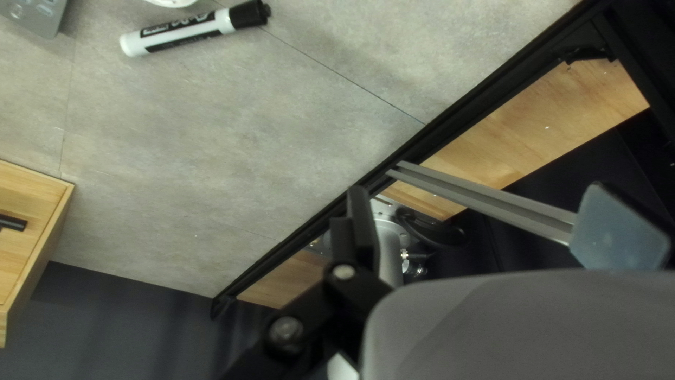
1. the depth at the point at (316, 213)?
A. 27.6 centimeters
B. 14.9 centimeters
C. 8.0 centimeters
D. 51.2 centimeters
D
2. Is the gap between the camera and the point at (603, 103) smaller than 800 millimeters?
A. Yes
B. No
A
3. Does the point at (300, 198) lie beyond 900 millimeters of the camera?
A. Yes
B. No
B
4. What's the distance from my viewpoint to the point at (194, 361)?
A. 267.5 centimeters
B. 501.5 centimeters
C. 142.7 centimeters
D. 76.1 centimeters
D
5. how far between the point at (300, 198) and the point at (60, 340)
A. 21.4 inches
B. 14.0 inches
A
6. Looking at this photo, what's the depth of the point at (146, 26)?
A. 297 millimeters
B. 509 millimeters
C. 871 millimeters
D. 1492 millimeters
A
